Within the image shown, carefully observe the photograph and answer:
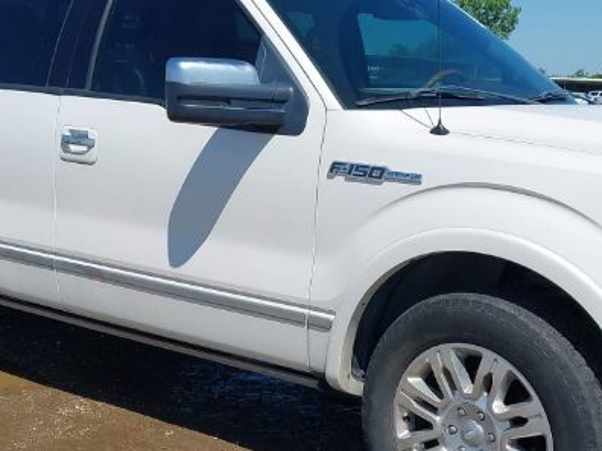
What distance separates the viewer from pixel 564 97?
4532 mm

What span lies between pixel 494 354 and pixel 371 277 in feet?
1.71

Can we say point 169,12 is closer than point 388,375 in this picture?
No

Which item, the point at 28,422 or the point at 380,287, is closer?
the point at 380,287

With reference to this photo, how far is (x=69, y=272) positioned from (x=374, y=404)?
5.26ft

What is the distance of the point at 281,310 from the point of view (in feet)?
12.6

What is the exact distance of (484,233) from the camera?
3271 mm

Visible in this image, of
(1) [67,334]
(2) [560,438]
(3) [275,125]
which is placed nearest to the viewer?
(2) [560,438]

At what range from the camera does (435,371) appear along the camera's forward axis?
3421 mm

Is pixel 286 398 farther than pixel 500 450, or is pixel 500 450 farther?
pixel 286 398

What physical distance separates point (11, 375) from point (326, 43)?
256 centimetres

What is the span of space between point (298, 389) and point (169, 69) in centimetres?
230

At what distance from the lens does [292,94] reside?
3.81 metres

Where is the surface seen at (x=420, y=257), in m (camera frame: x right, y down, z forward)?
(0.40, 0.11, 3.47)

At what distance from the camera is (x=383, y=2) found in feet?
15.1

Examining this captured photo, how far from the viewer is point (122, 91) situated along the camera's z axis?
444 cm

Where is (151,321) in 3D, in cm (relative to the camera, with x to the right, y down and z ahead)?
(-61, 39, 428)

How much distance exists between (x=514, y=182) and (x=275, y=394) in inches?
95.3

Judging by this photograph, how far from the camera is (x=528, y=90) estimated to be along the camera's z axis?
4414 mm

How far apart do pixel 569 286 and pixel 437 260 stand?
1.96 ft

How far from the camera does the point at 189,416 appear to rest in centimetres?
490

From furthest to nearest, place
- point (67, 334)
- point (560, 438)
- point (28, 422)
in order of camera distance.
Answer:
point (67, 334) > point (28, 422) > point (560, 438)

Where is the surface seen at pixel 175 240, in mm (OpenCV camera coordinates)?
(-489, 60, 4121)
